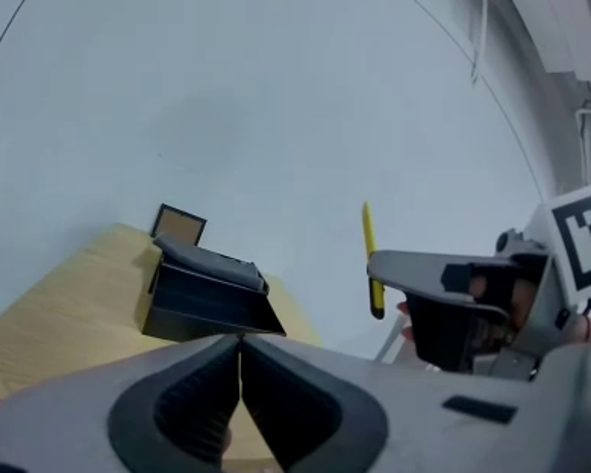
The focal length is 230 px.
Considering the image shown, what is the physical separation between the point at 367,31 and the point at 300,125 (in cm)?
50.6

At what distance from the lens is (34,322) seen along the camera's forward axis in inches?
6.46

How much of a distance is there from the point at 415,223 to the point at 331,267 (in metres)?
0.473

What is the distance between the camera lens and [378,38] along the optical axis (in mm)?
733

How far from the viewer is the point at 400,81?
0.822 m

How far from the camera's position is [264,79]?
0.620 meters

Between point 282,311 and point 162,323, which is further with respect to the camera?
point 282,311

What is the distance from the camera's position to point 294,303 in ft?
2.280

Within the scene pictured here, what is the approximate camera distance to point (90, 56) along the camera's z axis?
1.216 ft

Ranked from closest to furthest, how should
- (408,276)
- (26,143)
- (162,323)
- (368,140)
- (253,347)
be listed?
(253,347), (408,276), (162,323), (26,143), (368,140)

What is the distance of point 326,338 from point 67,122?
129.4cm

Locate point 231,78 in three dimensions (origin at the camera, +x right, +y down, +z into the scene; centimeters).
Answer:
(-17.2, -48.0, 57.7)

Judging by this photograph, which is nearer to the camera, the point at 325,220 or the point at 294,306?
the point at 294,306

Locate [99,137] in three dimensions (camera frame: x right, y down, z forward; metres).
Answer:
(-0.550, -0.288, 0.462)

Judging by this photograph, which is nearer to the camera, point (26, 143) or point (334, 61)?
point (26, 143)

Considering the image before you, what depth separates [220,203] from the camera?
2.216 feet

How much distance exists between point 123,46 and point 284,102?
0.533 metres

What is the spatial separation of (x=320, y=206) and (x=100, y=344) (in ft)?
2.416

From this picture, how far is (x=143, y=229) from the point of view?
0.596 metres

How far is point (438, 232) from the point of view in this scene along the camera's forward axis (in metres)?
1.149

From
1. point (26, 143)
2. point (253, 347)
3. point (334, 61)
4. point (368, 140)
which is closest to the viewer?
point (253, 347)

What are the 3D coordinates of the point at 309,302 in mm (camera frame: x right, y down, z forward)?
(62, 265, 929)

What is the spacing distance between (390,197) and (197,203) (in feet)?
2.465
